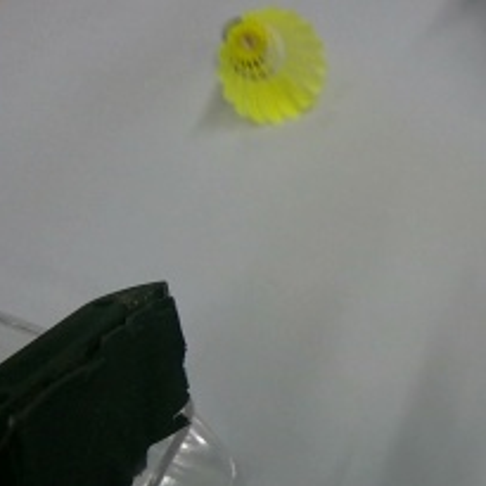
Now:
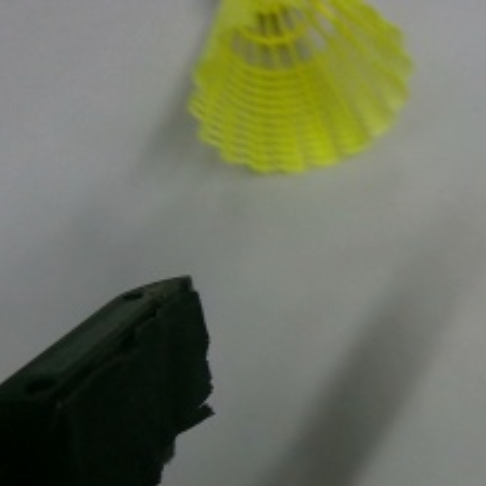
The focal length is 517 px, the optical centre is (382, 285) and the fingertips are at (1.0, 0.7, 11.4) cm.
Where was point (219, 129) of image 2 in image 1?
[234, 101]
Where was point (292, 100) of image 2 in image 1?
[269, 93]
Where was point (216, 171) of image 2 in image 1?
[236, 123]
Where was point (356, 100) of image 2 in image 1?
[302, 81]
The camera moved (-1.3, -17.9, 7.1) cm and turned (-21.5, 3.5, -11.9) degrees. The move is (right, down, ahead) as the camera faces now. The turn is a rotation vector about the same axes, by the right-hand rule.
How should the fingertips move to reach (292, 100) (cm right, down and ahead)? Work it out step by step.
Match in image 1: (269, 93)
Lens distortion: small
Without the rotation = (269, 93) rotated by (21.5, -3.5, 11.9) degrees = (278, -215)
Shift in y = -215 - 100 = -315 px
Pixels from centre = -215 - 285 = -500 px
Depth = (focal length × move down - pixels from centre × move ahead) / shift = (517 × (-17.9) - (-500) × 7.1) / (-315) = (-9254.3 - (-3550)) / (-315) = -5704.3 / (-315) = 18.1 cm
Right of the camera = (x - centre x) × depth / focal length = (292 - 382) × 18.1 / 517 = -3.2 cm
Down from the camera = (y - centre y) × depth / focal length = (100 - 285) × 18.1 / 517 = -6.5 cm
From the fingertips = (right, down, depth) - fingertips = (-3.2, -6.5, 18.1) - (1.0, 0.7, 11.4) = (-4.2, -7.2, 6.7) cm
Between the fingers? no
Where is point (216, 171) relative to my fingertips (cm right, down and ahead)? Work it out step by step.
Match in image 1: (236, 123)
Lens distortion: small
Without the rotation = (236, 123) rotated by (21.5, -3.5, 11.9) degrees = (231, -179)
Shift in y = -179 - 171 = -350 px
Pixels from centre = -179 - 285 = -464 px
Depth = (focal length × move down - pixels from centre × move ahead) / shift = (517 × (-17.9) - (-464) × 7.1) / (-350) = (-9254.3 - (-3294.4)) / (-350) = -5959.9 / (-350) = 17.0 cm
Right of the camera = (x - centre x) × depth / focal length = (216 - 382) × 17.0 / 517 = -5.5 cm
Down from the camera = (y - centre y) × depth / focal length = (171 - 285) × 17.0 / 517 = -3.7 cm
From the fingertips = (right, down, depth) - fingertips = (-5.5, -3.7, 17.0) - (1.0, 0.7, 11.4) = (-6.5, -4.4, 5.6) cm
Between the fingers? no
